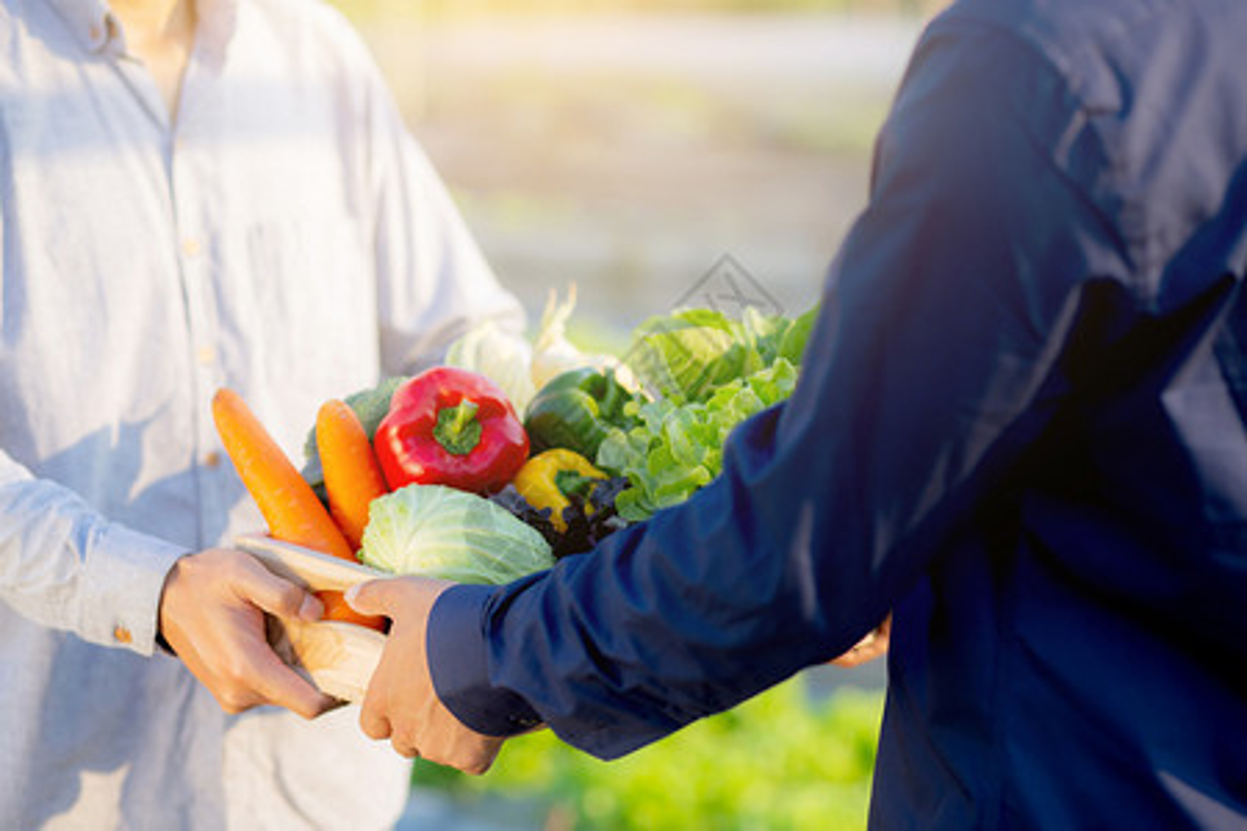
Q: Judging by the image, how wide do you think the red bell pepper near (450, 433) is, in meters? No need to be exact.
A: Around 0.09 meters across.
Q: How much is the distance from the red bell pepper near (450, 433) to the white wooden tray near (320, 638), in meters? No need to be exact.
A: The distance is about 0.15 meters.
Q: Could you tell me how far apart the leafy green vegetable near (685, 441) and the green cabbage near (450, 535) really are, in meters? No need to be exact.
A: About 0.15 meters apart.
